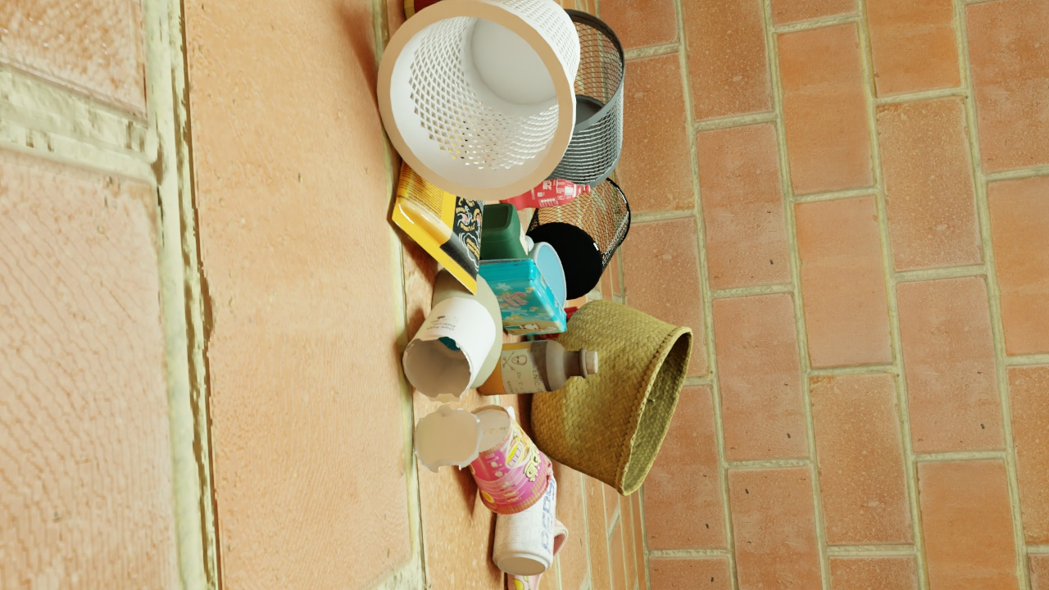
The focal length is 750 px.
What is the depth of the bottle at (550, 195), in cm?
118.9
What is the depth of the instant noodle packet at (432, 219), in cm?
85.2
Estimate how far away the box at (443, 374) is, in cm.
77.1
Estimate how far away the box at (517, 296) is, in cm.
106.0
